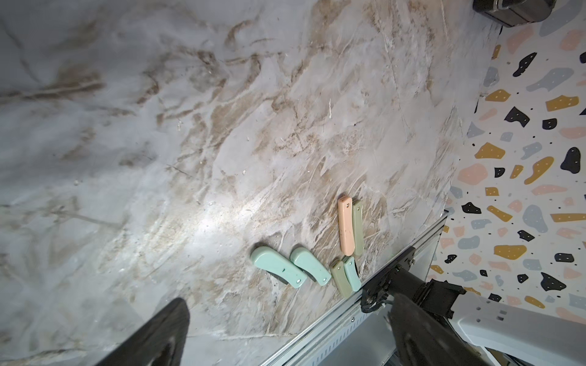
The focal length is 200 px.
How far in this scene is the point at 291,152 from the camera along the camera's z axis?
0.20 metres

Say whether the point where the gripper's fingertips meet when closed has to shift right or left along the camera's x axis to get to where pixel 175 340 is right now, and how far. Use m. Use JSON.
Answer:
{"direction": "left", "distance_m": 0.047}

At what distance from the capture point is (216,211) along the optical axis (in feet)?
0.57

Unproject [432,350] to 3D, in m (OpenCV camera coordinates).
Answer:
(0.047, 0.049, 0.067)

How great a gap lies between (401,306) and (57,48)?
0.19 metres

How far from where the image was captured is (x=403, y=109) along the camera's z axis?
0.30 metres

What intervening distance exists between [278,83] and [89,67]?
4.58 inches

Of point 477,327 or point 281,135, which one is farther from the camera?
point 477,327

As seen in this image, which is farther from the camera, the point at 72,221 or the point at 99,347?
the point at 99,347

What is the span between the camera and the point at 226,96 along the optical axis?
150 millimetres

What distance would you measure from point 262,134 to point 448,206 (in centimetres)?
67.1

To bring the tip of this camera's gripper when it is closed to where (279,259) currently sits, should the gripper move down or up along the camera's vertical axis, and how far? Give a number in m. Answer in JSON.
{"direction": "down", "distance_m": 0.020}

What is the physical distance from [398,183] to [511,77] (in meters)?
0.39

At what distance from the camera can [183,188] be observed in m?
0.15

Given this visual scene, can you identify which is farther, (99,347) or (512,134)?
(512,134)

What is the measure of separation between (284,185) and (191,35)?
0.430 ft

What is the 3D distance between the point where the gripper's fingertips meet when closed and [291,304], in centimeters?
21.1

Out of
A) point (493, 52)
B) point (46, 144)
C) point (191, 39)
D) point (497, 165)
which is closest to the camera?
point (46, 144)

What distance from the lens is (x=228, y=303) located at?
8.43 inches

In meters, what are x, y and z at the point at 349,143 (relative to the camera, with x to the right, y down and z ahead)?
(0.073, -0.052, 0.248)

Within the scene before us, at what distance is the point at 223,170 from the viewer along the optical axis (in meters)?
0.17

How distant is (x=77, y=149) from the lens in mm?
113

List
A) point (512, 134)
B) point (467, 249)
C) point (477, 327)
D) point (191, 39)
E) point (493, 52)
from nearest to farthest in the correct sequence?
1. point (191, 39)
2. point (477, 327)
3. point (493, 52)
4. point (512, 134)
5. point (467, 249)

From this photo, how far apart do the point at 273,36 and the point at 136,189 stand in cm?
14.2

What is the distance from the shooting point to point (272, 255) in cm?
21.6

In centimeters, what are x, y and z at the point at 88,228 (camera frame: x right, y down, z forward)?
(-12.4, 2.2, 12.7)

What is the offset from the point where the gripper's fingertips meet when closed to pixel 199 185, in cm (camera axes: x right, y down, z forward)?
(-6.9, -5.3, 6.3)
